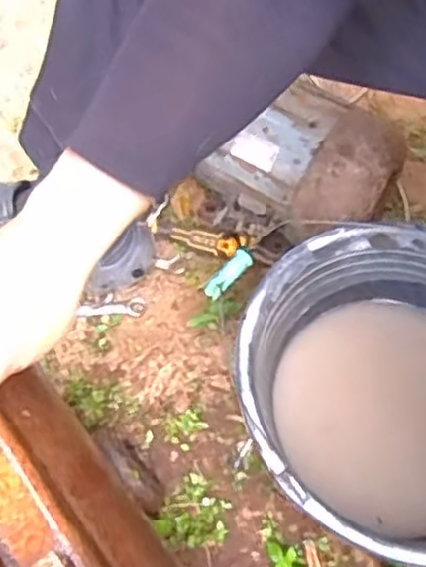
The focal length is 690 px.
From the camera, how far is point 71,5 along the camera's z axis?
549mm

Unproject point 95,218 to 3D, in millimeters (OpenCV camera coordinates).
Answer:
(-68, -38, 399)

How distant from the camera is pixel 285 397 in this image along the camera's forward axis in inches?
26.52

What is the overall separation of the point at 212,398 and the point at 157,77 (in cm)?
47.1

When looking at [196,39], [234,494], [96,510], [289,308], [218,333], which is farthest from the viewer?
[218,333]

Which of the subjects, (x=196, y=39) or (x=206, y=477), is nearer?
(x=196, y=39)

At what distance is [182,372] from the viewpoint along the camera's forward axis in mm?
780

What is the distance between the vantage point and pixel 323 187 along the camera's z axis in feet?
2.28

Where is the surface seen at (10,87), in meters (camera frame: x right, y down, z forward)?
(-0.286, -0.278, 0.967)

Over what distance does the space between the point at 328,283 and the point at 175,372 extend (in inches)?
8.66

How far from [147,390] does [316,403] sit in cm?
19.8

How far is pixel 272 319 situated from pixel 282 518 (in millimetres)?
224

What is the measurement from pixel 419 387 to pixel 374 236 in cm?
16.6

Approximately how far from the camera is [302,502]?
0.51m

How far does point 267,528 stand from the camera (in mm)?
695

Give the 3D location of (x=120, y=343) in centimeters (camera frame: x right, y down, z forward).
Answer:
(-10.5, 6.8, 80.0)

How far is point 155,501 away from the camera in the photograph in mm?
679

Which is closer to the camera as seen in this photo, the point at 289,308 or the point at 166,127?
the point at 166,127

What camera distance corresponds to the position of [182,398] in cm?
76.4

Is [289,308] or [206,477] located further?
[206,477]

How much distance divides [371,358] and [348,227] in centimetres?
15.0

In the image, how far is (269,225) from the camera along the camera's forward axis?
2.464 ft

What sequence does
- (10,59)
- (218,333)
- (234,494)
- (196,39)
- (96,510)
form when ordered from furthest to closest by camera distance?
(10,59) → (218,333) → (234,494) → (96,510) → (196,39)
